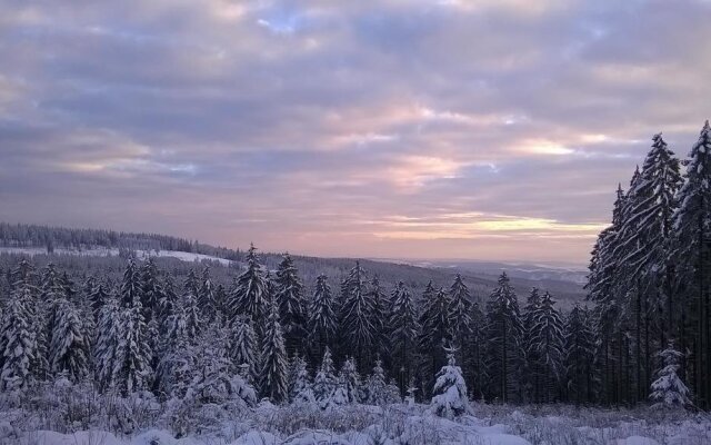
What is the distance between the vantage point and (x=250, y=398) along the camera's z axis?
13422 mm

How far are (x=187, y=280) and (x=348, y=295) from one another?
19.9 meters

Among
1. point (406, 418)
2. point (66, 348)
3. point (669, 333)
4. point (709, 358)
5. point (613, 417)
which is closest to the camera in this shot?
point (406, 418)

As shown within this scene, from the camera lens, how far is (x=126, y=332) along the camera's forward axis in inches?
1347

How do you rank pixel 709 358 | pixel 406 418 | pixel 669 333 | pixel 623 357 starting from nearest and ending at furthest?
pixel 406 418, pixel 709 358, pixel 669 333, pixel 623 357

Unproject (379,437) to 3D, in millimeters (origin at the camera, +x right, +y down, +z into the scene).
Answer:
(337, 3035, 7492)

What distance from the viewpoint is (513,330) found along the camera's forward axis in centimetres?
5062

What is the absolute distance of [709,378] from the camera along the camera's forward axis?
2483 centimetres

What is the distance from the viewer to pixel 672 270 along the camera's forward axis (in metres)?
26.6

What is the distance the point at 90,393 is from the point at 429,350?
45029 mm

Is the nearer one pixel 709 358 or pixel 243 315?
pixel 709 358

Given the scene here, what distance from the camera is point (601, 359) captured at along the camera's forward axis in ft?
161

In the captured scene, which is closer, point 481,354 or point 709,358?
point 709,358

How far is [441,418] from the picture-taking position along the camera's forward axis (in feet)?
32.0

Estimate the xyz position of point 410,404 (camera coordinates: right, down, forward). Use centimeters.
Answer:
(128, 424, 1238)

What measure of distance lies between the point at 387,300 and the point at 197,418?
4932cm

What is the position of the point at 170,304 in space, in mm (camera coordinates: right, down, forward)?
(-17819, 7866, 51125)

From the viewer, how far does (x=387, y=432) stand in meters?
7.83

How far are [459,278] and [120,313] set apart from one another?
3006 cm

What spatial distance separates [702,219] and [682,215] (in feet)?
2.58

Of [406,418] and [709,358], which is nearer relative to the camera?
[406,418]

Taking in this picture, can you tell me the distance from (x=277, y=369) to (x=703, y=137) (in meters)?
30.5

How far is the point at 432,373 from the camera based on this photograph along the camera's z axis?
53.4 m
